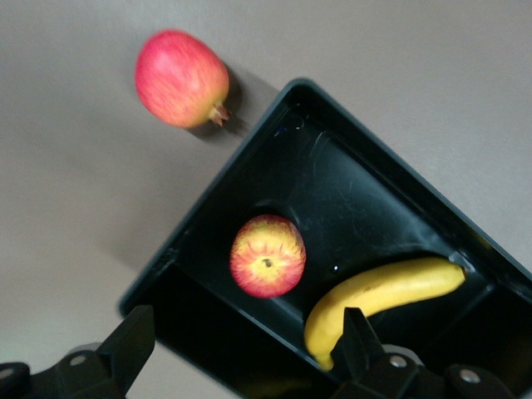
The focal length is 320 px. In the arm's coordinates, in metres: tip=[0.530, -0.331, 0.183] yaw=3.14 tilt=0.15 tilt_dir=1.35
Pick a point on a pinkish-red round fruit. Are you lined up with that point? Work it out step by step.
Pinkish-red round fruit: at (181, 79)
Spot straight below the gripper: (261, 241)
Offset right in the picture ≈ -0.056 m
Offset up in the picture ≈ 0.136 m
Picture right, in the arm's axes = (cos(yaw), sin(yaw)) = (cos(3.14), sin(3.14)) = (-1.000, 0.002)
Picture up, in the arm's axes = (-sin(yaw), cos(yaw)) = (-0.002, -1.000)
Move = offset right · picture right + offset up · picture up = -0.056 · (-1.000, 0.002) + 0.136 · (-0.002, -1.000) = (0.056, -0.136) m
New position = tip + move = (0.530, -0.331) + (0.056, -0.136) = (0.586, -0.467) m
Length of the move = √(0.056² + (-0.136)²) = 0.147 m
Lined up (within 0.02 m)? 0.147 ≥ 0.02, so no
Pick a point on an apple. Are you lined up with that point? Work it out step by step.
Apple: at (268, 253)
Spot straight below the gripper: (261, 241)
Offset right in the picture ≈ 0.007 m
Offset up in the picture ≈ -0.010 m
Picture right, in the arm's axes = (cos(yaw), sin(yaw)) = (cos(3.14), sin(3.14)) = (-1.000, 0.002)
Picture up, in the arm's axes = (-sin(yaw), cos(yaw)) = (-0.002, -1.000)
Move = offset right · picture right + offset up · picture up = 0.007 · (-1.000, 0.002) + (-0.010) · (-0.002, -1.000) = (-0.007, 0.010) m
New position = tip + move = (0.530, -0.331) + (-0.007, 0.010) = (0.523, -0.321) m
Length of the move = √((-0.007)² + 0.010²) = 0.012 m
Lined up (within 0.02 m)? 0.012 < 0.02, so yes
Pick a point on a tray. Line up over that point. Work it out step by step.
Tray: at (309, 166)
Spot straight below the gripper: (261, 241)
Offset right in the picture ≈ 0.048 m
Offset up in the picture ≈ 0.058 m
Picture right, in the arm's axes = (cos(yaw), sin(yaw)) = (cos(3.14), sin(3.14)) = (-1.000, 0.002)
Picture up, in the arm's axes = (-sin(yaw), cos(yaw)) = (-0.002, -1.000)
Move = offset right · picture right + offset up · picture up = 0.048 · (-1.000, 0.002) + 0.058 · (-0.002, -1.000) = (-0.048, -0.058) m
New position = tip + move = (0.530, -0.331) + (-0.048, -0.058) = (0.482, -0.389) m
Length of the move = √((-0.048)² + (-0.058)²) = 0.075 m
Lined up before moving (within 0.02 m)? 0.075 ≥ 0.02, so no
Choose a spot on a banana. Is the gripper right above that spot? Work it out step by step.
Banana: at (391, 286)
Spot straight below the gripper: (261, 241)
Offset right in the picture ≈ 0.126 m
Offset up in the picture ≈ -0.058 m
Picture right, in the arm's axes = (cos(yaw), sin(yaw)) = (cos(3.14), sin(3.14)) = (-1.000, 0.002)
Picture up, in the arm's axes = (-sin(yaw), cos(yaw)) = (-0.002, -1.000)
Move = offset right · picture right + offset up · picture up = 0.126 · (-1.000, 0.002) + (-0.058) · (-0.002, -1.000) = (-0.126, 0.058) m
New position = tip + move = (0.530, -0.331) + (-0.126, 0.058) = (0.404, -0.273) m
Length of the move = √((-0.126)² + 0.058²) = 0.139 m
Lined up (within 0.02 m)? 0.139 ≥ 0.02, so no
